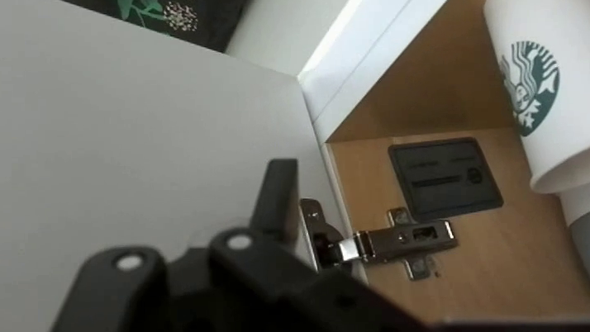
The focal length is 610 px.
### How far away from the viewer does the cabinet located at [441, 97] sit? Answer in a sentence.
The cabinet located at [441, 97] appears at a camera distance of 38.7 cm.

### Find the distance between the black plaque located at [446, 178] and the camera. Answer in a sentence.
The z-distance from the camera to the black plaque located at [446, 178] is 42.3 cm.

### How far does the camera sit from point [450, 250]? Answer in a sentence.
The depth of point [450, 250] is 39.3 cm.

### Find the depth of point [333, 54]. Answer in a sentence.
Along the camera's viewing axis, point [333, 54] is 38.2 cm out.

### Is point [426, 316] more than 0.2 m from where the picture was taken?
Yes

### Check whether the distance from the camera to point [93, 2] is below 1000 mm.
No

